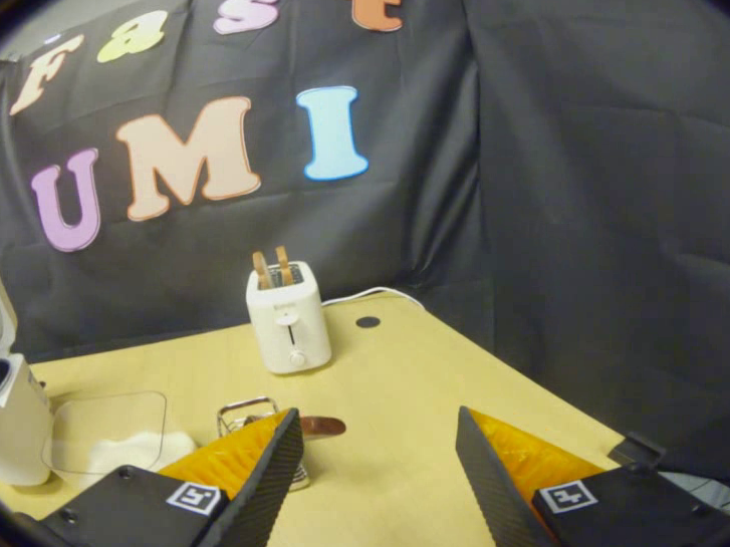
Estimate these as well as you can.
Need the closer of the white toaster at 287,323 and the surface at 448,445 to the camera.
The surface at 448,445
Give me the depth of the wooden spoon at 322,426.
Approximately 0.252 meters
Is the wooden table at 395,519 less than 0.1 meters away from where the picture was taken?
No
